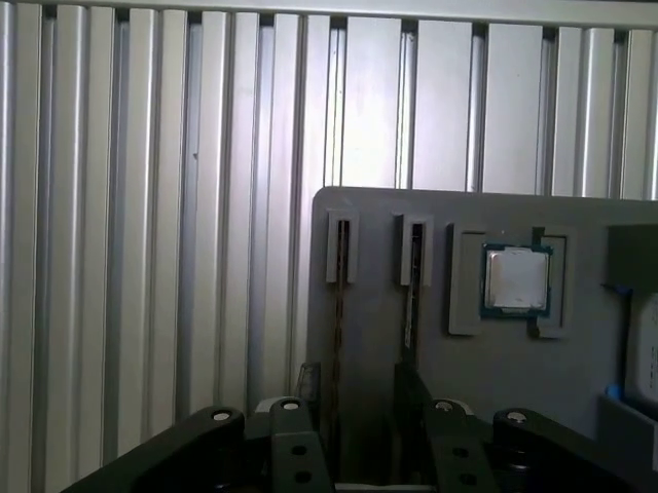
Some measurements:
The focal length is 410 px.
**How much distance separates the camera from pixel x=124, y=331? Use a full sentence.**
The distance from the camera to pixel x=124, y=331 is 22.4 cm.

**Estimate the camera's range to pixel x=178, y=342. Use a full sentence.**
The distance from the camera to pixel x=178, y=342 is 22.5 cm.

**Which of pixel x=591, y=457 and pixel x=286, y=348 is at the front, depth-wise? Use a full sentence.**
Out of pixel x=591, y=457 and pixel x=286, y=348, closest to the camera is pixel x=591, y=457.

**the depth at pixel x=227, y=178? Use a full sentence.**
Pixel x=227, y=178 appears at a camera distance of 22.3 cm.

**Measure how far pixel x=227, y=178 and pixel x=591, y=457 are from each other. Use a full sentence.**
Measured in 3D, the distance from pixel x=227, y=178 to pixel x=591, y=457 is 19.6 cm.

